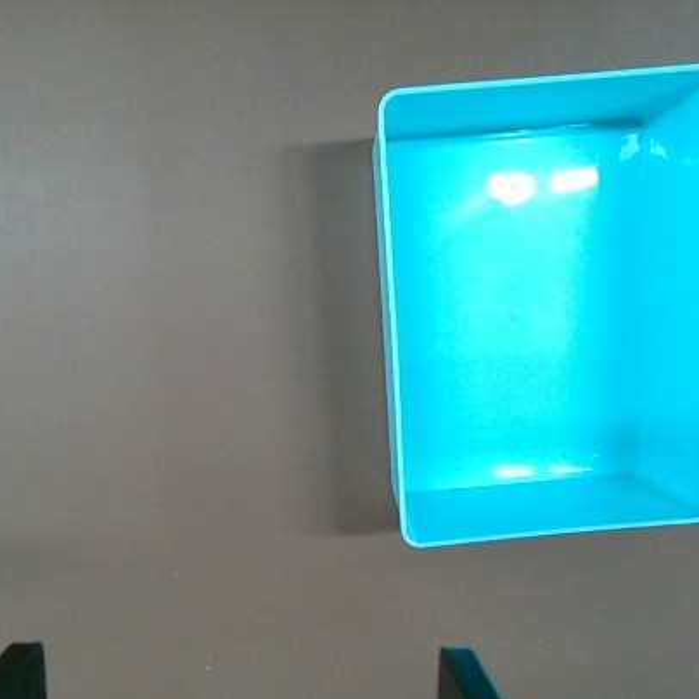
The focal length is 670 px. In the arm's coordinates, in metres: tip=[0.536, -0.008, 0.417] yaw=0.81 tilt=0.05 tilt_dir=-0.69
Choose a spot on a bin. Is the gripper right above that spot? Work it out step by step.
Bin: at (549, 511)
Where the gripper would land: (274, 407)
Error right in the picture ≈ 0.219 m
Error up in the picture ≈ -0.078 m
Picture right, in the arm's axes = (cos(yaw), sin(yaw)) = (cos(0.81), sin(0.81)) = (0.689, 0.724)
Picture up, in the arm's axes = (-sin(yaw), cos(yaw)) = (-0.724, 0.689)
Move = error right × picture right + error up × picture up = 0.219 × (0.689, 0.724) + (-0.078) × (-0.724, 0.689) = (0.207, 0.105) m
New position = tip + move = (0.536, -0.008) + (0.207, 0.105) = (0.743, 0.097) m
Length of the move = √(0.207² + 0.105²) = 0.232 m
Lined up (within 0.02 m)? 0.232 ≥ 0.02, so no
